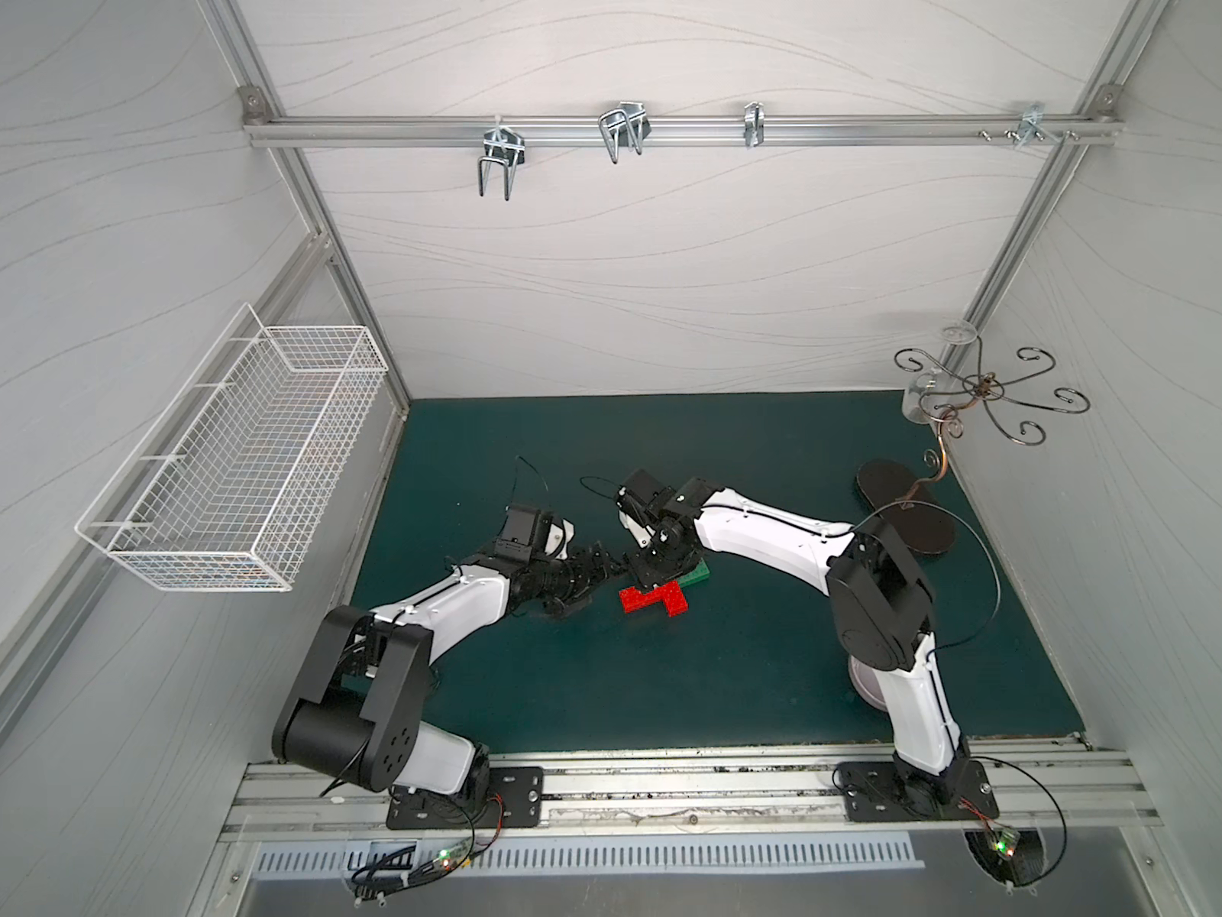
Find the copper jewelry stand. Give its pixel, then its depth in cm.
(914, 509), 104.0 cm
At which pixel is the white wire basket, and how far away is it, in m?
(235, 478), 0.703 m
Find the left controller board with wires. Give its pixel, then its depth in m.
(374, 878), 0.691 m
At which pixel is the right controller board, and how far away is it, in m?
(1015, 856), 0.735 m
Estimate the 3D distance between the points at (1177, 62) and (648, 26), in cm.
67.2
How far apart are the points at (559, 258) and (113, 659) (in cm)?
80.7
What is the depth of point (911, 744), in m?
0.641
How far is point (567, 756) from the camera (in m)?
0.800
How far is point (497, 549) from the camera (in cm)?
73.7
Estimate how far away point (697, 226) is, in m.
0.958
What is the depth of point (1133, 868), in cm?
71.5
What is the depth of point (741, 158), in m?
0.883
